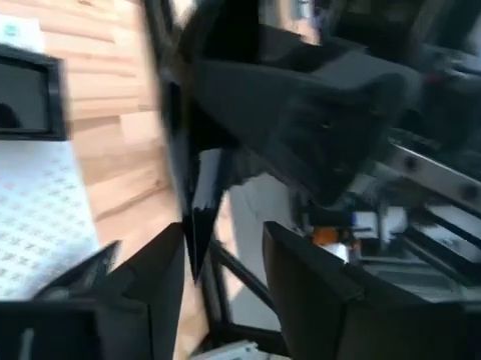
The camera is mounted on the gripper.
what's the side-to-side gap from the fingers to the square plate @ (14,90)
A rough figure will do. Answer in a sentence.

Lining my fingers up with the square plate @ (14,90) takes a sideways move of 14 cm left.

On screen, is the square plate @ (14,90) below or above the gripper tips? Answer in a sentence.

In the frame, the square plate @ (14,90) is above the gripper tips.

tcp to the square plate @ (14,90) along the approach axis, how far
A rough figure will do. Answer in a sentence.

The square plate @ (14,90) lies ahead of the gripper tips, along the gripper axis, by 13 cm.

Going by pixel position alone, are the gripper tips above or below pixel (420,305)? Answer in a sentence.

The gripper tips appear above pixel (420,305) in the picture.

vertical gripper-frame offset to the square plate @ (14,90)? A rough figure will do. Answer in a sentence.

In the tool frame, the up-or-down offset from the tool line to the square plate @ (14,90) is 4 cm up.

